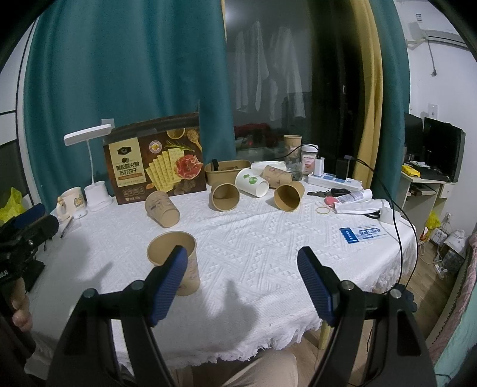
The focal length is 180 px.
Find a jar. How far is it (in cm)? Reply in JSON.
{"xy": [309, 152], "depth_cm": 63.5}
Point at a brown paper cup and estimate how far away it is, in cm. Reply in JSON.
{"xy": [159, 207], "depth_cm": 40.6}
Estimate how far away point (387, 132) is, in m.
0.703
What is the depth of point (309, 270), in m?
0.091
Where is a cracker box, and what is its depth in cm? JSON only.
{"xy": [153, 155], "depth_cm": 51.1}
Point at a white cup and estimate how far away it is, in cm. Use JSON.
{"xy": [247, 182], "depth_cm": 52.7}
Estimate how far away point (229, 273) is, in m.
0.295
